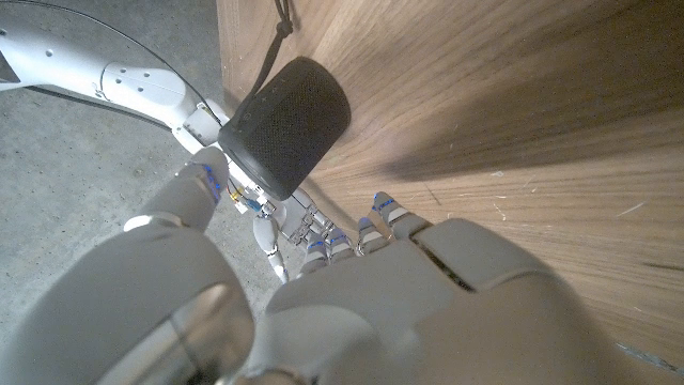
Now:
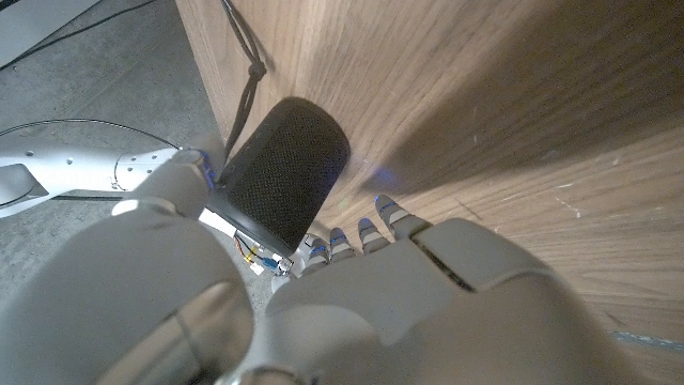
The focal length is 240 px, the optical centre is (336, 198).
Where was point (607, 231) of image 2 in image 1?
[518, 233]
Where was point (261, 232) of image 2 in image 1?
[265, 176]
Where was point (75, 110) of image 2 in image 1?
out of view
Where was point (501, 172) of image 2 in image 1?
[463, 175]
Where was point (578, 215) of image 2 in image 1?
[504, 219]
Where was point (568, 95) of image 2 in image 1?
[516, 139]
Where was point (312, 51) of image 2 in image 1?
[340, 31]
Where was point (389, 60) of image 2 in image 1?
[403, 65]
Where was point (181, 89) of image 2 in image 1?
out of view
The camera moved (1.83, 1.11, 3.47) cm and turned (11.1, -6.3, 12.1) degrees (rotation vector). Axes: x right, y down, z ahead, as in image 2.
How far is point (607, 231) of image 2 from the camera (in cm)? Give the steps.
In image 1: (518, 233)
Lens distortion: small
Corrected for the turn = (518, 233) rotated by (-11.1, 6.3, -12.1) degrees = (580, 240)
Parallax in x = 580 - 607 = -27 px
Pixels from centre = 580 - 336 = 244 px
Depth = (focal length * move right - pixels from centre * move ahead) / parallax = (240 * 1.83 - 244 * 3.47) / (-27) = (439.2 - 846.68) / (-27) = -407.48 / (-27) = 15.1 cm
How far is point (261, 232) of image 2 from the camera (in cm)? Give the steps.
In image 1: (265, 176)
Lens distortion: small
Corrected for the turn = (265, 176) rotated by (-11.1, 6.3, -12.1) degrees = (294, 235)
Parallax in x = 294 - 261 = 33 px
Pixels from centre = 294 - 336 = -42 px
Depth = (focal length * move right - pixels from centre * move ahead) / parallax = (240 * 1.83 - (-42) * 3.47) / 33 = (439.2 - (-145.74)) / 33 = 584.94 / 33 = 17.7 cm
